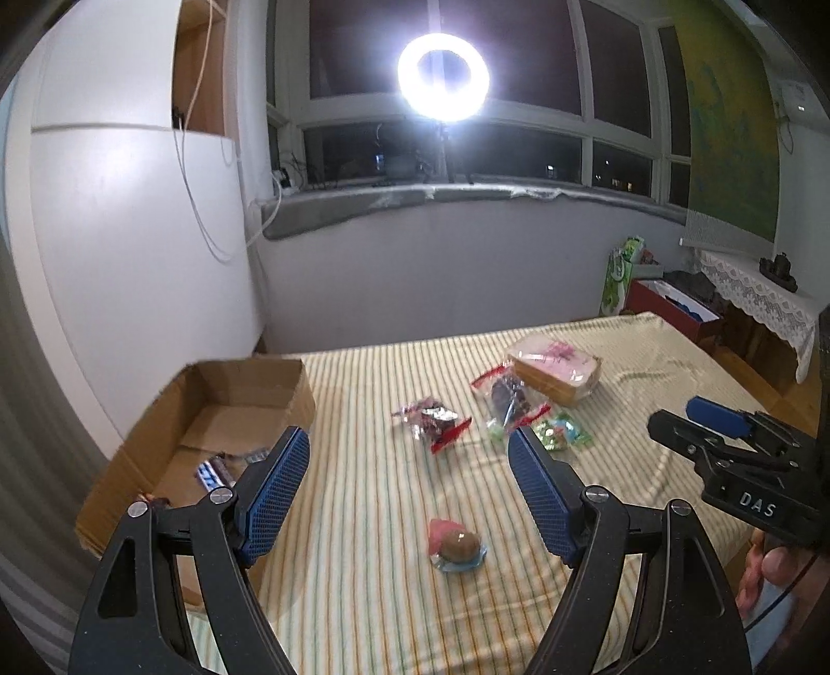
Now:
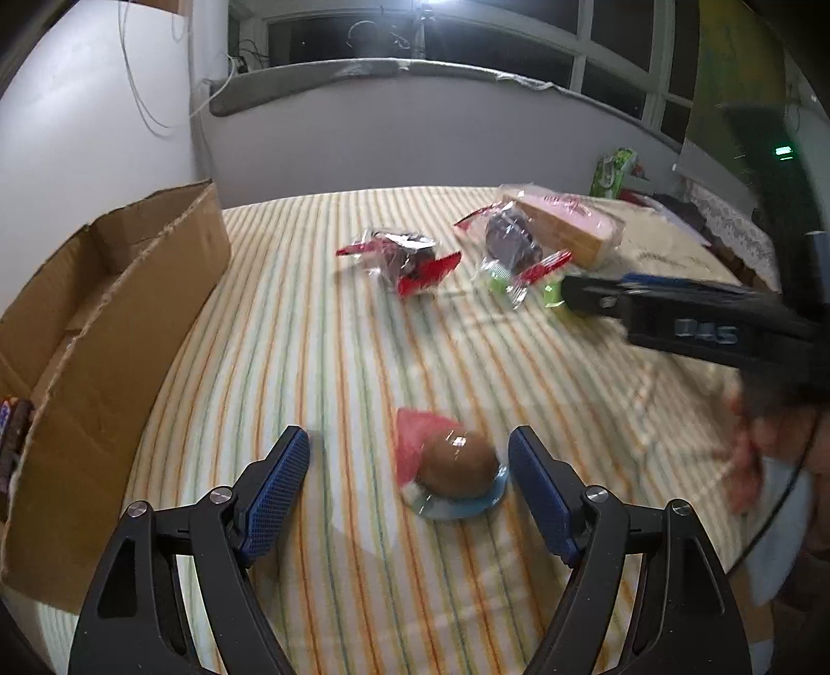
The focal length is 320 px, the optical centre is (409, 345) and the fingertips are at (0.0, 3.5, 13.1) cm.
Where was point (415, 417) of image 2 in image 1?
[440, 523]
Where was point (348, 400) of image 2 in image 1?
[403, 513]
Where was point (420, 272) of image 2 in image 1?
[445, 437]
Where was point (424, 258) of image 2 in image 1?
[447, 427]
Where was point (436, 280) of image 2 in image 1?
[455, 439]
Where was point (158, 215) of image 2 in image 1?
[256, 373]
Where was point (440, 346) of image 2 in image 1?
[455, 481]
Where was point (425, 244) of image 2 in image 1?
[448, 417]
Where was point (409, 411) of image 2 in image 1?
[436, 520]
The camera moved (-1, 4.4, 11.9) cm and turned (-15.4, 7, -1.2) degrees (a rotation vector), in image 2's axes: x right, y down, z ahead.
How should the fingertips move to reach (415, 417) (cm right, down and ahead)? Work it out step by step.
Match in image 1: (440, 523)
Lens distortion: too large to triangulate
Depth ≈ 11.8 cm
Right of the camera = (x - centre x) · depth / focal length = (415 - 409) · 11.8 / 320 = 0.2 cm
Down from the camera = (y - centre y) · depth / focal length = (417 - 345) · 11.8 / 320 = 2.7 cm
Offset = (right, down, depth) - fingertips = (0.2, 2.7, 11.8) - (0.0, 3.5, 13.1) = (0.2, -0.8, -1.3) cm
Is that point where the fingertips would close? maybe
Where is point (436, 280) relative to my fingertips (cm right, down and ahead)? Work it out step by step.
Match in image 1: (455, 439)
Lens distortion: too large to triangulate
Depth ≈ 17.8 cm
Right of the camera = (x - centre x) · depth / focal length = (436 - 409) · 17.8 / 320 = 1.5 cm
Down from the camera = (y - centre y) · depth / focal length = (280 - 345) · 17.8 / 320 = -3.6 cm
Offset = (right, down, depth) - fingertips = (1.5, -3.6, 17.8) - (0.0, 3.5, 13.1) = (1.5, -7.1, 4.7) cm
Is that point where the fingertips would close? no
